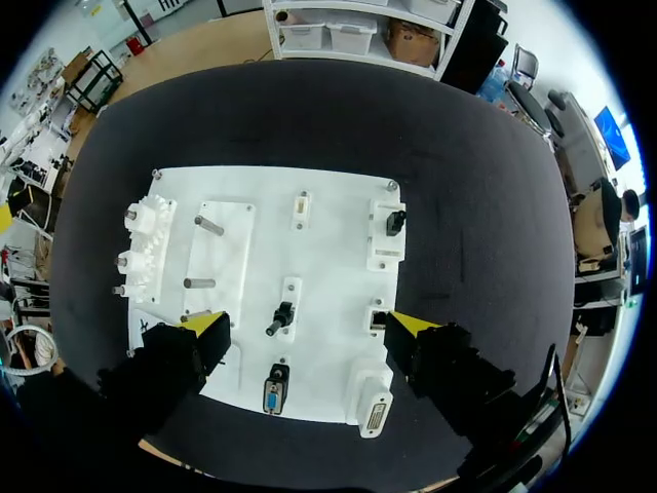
Input: How far away does the small black plug at x=279, y=316 sit from the point where this was shot? No need to be exact.
Output: 142 mm
Input: How far away does point x=198, y=149 sit from the point where this was shot? No need to be exact.
Output: 230 mm
Input: How far away does the blue-faced black multi-pin plug at x=274, y=392 sit from the point where this was shot? No need to be exact.
Output: 130 mm
Input: How far away does point x=190, y=195 sit from the point where this was shot? No need to be exact.
Output: 209 mm
Input: How far away does point x=148, y=136 sit from the point where this was shot? No need to be exact.
Output: 241 mm
Input: How far away does point x=223, y=120 sit from the point where this was shot? No need to be exact.
Output: 238 mm
